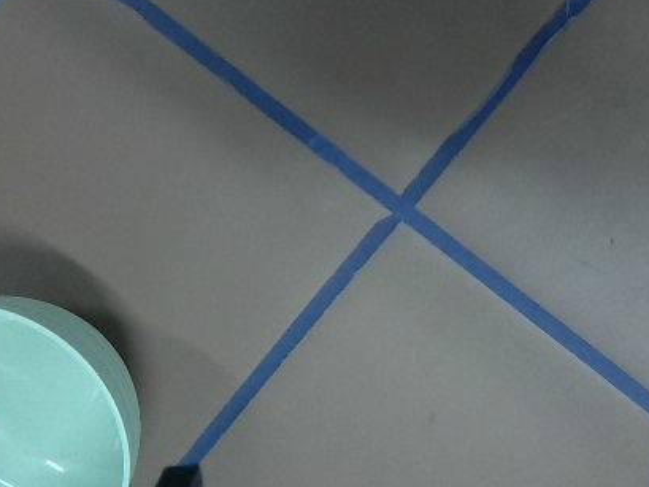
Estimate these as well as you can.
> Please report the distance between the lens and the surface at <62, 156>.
39.0 centimeters
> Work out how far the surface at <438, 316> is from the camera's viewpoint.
38.7 centimeters
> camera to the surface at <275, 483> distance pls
41.8 centimeters
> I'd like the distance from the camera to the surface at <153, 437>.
42.0 centimeters
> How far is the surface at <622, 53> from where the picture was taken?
35.0 centimeters
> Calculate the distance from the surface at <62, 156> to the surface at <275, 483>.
21.1 centimeters
